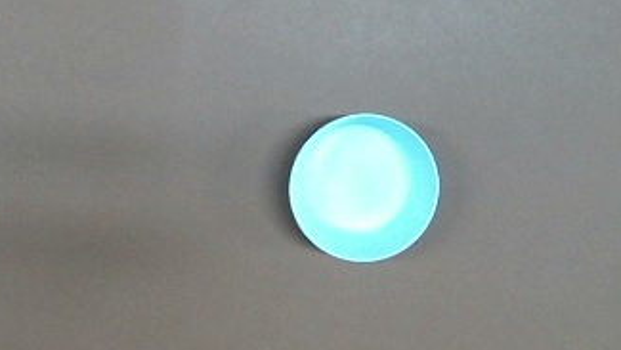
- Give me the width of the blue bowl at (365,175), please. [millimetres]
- 123 millimetres
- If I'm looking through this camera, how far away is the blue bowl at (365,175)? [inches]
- 24.6 inches
